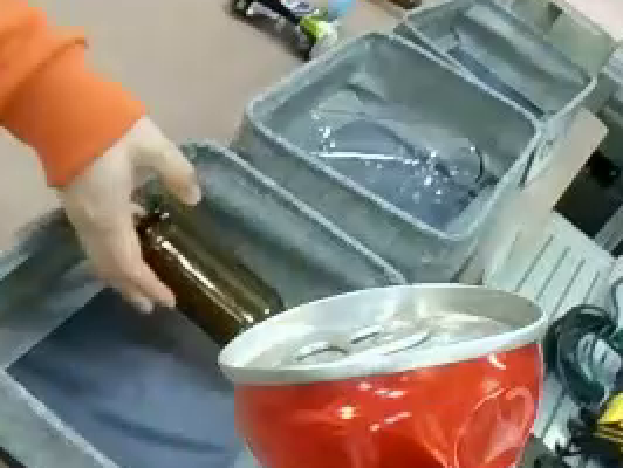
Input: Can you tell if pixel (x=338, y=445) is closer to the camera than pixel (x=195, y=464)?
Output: yes
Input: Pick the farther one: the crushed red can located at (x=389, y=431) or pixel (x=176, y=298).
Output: pixel (x=176, y=298)
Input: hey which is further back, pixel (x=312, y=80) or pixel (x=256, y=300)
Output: pixel (x=312, y=80)
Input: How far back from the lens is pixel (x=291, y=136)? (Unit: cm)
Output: 84.6 centimetres
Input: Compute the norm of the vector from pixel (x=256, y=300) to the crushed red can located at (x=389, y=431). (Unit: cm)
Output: 45.5 centimetres
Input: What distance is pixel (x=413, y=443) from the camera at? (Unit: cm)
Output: 12.0 centimetres
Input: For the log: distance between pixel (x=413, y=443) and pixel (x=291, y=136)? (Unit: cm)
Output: 73.9 centimetres
